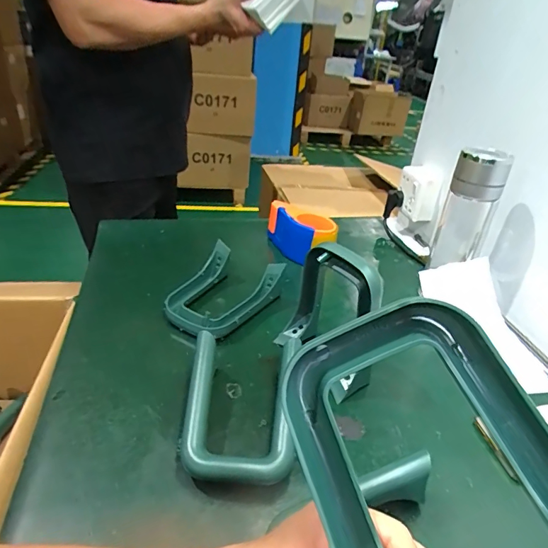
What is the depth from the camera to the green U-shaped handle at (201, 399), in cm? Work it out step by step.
Edge pixels: (207, 330), (207, 480)
Actual span parallel to the image plane ≈ 15.6 cm
Span in the image = 480 − 330 = 150 px
Focal length ≈ 410 px
Depth = focal length × actual span ÷ span in the image = 410 × 15.6 ÷ 150 = 42.6 cm
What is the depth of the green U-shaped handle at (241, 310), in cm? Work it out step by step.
Edge pixels: (166, 316), (285, 264)
Actual span parallel to the image plane ≈ 19.4 cm
Span in the image = √((285 − 166)² + (316 − 264)²) = 130 px
Depth = focal length × actual span ÷ span in the image = 410 × 19.4 ÷ 130 = 61.2 cm
